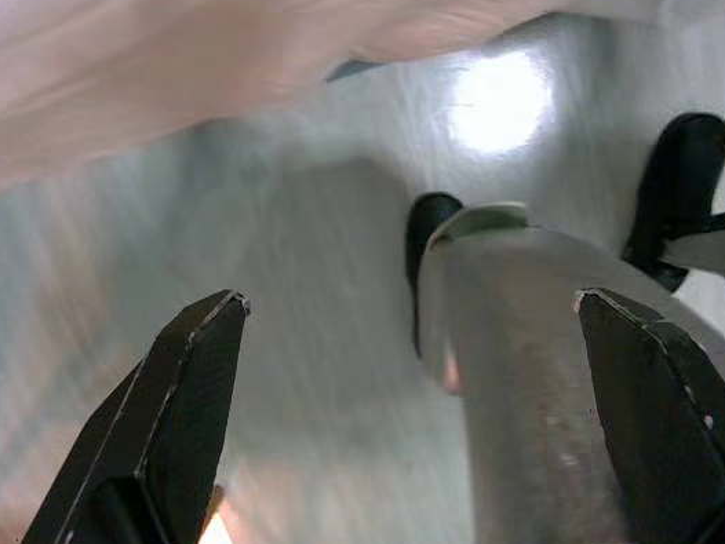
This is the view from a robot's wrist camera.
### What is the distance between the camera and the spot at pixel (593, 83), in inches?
Approximately 21.9 in.

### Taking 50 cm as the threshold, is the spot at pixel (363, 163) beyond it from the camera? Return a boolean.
True

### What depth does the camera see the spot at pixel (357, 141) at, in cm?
Approximately 58.1 cm.

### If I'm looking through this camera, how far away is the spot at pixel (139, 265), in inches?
Approximately 24.7 in.

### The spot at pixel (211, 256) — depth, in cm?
Approximately 62.3 cm.

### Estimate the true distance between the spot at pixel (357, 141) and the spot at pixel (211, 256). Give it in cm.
Approximately 20.5 cm.

